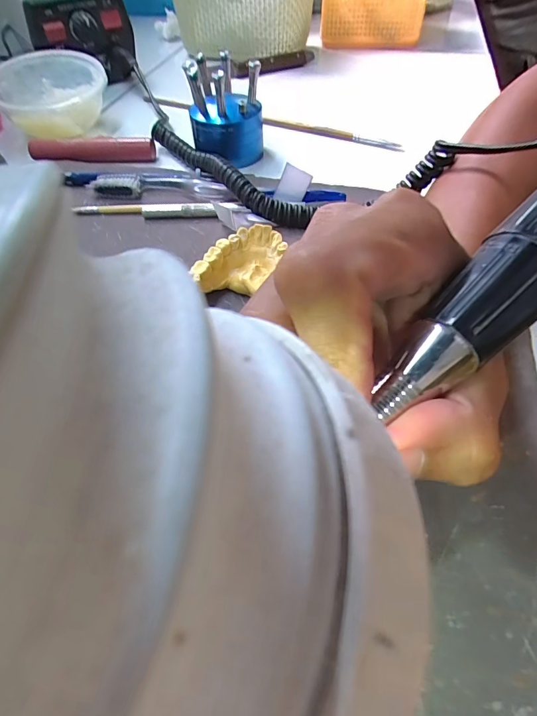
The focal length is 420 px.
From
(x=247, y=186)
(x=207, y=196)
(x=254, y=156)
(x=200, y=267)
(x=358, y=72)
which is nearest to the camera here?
(x=200, y=267)

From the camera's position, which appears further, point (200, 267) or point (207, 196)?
point (207, 196)

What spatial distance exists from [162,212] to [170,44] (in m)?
0.470

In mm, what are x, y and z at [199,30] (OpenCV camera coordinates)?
(-83, -396, 505)

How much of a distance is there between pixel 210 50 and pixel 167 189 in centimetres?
32.6

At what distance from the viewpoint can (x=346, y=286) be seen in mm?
90

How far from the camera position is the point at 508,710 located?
0.126 m

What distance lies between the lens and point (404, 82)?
535 millimetres

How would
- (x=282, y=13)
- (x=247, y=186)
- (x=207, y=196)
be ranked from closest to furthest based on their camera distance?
(x=247, y=186) < (x=207, y=196) < (x=282, y=13)

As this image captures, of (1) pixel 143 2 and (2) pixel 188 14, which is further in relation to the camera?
(1) pixel 143 2

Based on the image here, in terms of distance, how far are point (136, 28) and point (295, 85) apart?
0.302 m

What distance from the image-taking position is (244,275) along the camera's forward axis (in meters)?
0.239

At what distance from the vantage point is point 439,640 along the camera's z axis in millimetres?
137

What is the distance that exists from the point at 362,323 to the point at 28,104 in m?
0.397

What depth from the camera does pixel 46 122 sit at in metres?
0.360

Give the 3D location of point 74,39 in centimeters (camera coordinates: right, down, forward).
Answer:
(-20.1, -33.1, 43.4)

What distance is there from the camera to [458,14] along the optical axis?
70.1cm

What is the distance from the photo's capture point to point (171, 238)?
281 millimetres

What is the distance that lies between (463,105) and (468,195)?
0.492 m

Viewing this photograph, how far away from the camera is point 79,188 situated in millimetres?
318

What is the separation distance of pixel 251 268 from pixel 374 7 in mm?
461

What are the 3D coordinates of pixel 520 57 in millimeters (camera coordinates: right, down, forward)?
(542, -646, 899)

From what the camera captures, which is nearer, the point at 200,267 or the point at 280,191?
the point at 200,267
